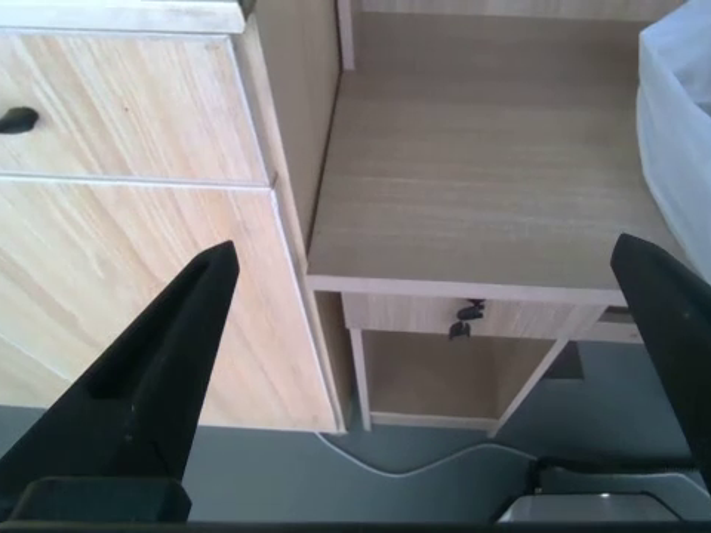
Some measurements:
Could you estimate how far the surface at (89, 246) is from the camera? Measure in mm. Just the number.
488
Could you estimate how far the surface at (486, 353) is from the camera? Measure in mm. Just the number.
1037
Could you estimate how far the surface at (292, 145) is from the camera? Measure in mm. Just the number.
418
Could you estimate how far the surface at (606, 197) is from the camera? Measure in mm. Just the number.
523
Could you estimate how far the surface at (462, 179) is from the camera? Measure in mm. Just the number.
541
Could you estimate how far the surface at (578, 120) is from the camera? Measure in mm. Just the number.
594
